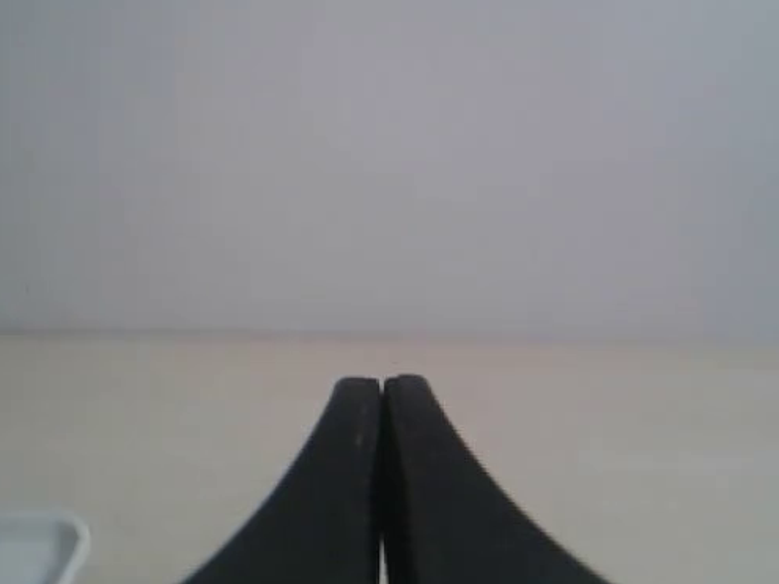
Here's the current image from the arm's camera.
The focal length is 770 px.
For pointing at the tray at [18, 562], the required shift in the wrist image is down.
From the hand's current position, the tray at [18, 562] is to the left.
The approach-axis offset between the TCP and the tray at [18, 562] is 256mm.
